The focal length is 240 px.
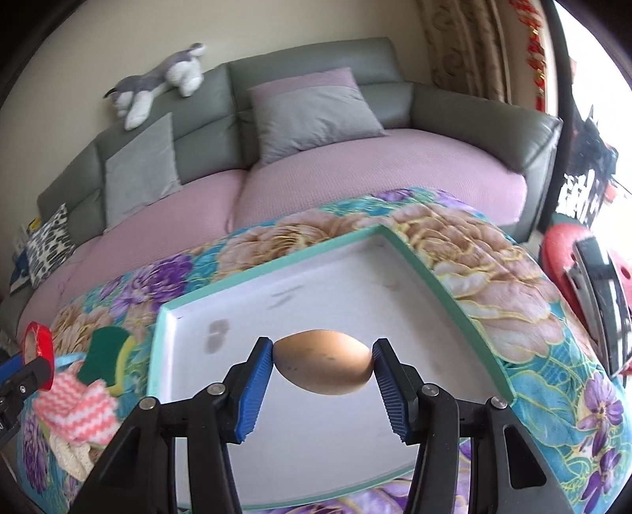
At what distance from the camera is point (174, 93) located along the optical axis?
2.225ft

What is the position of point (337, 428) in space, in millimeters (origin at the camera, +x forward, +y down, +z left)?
(159, 113, -13)

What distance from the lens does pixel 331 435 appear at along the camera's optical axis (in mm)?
156

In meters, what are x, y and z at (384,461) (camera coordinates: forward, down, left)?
(0.134, 0.130, -0.046)

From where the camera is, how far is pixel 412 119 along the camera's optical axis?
81.3 centimetres

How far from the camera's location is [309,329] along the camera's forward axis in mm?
230

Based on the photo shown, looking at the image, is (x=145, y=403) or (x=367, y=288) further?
(x=367, y=288)

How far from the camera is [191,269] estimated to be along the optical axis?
0.350m

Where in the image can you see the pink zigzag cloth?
[79,411]

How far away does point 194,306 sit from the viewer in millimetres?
272

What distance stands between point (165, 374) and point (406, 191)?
449 mm

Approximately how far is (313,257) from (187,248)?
30.9 centimetres

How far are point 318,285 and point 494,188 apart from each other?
536 mm

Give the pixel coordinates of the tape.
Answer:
(38,352)

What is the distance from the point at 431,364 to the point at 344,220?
0.797 feet

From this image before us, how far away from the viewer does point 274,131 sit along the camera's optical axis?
2.130 ft

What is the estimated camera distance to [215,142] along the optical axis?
786 mm

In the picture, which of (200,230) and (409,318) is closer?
(409,318)

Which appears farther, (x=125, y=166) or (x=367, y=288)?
(x=125, y=166)
